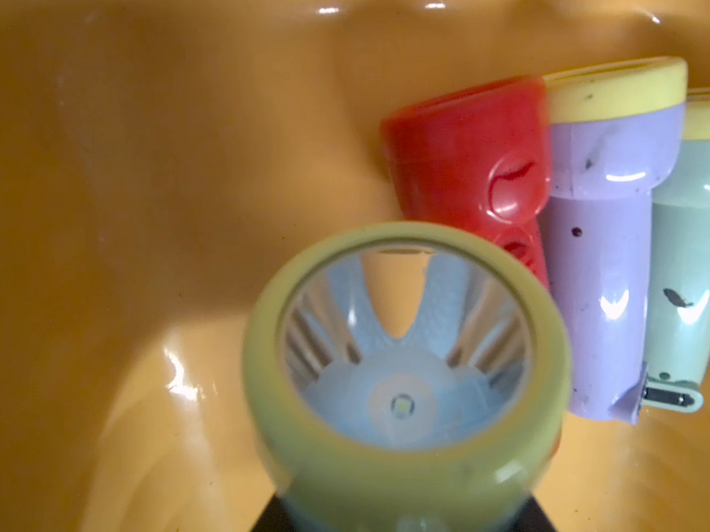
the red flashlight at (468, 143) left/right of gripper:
right
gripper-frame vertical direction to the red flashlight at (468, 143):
up
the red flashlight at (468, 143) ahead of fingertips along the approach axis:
2.4 centimetres
